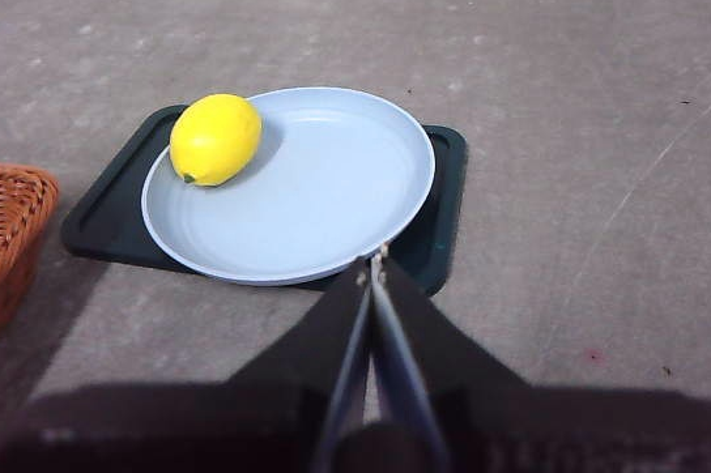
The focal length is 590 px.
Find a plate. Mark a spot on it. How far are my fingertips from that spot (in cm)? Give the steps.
Where the fingertips would meet: at (371, 271), depth ≈ 13.4 cm
Plate: at (340, 173), depth ≈ 43.0 cm
Ahead = object depth - fingertip depth = 43.0 - 13.4 = 29.6 cm
Right of the fingertips ≈ -2.3 cm
Down from the fingertips ≈ -1.4 cm
Distance = √(ahead² + right² + down²) = √(29.6² + (-2.3)² + (-1.4)²) = 29.7 cm
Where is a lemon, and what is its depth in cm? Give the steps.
Location: (214, 136)
Opposite edges: (215, 94), (215, 184)
Size in the image = 184 - 94 = 90 px
Real size ≈ 6.5 cm
Depth = focal length × real size / size in the image = 590 × 6.5 / 90 = 42.6 cm
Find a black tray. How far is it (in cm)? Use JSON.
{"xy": [105, 228], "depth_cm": 40.9}
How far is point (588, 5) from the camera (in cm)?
61.5
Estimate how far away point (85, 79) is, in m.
0.57
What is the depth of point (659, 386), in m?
0.30
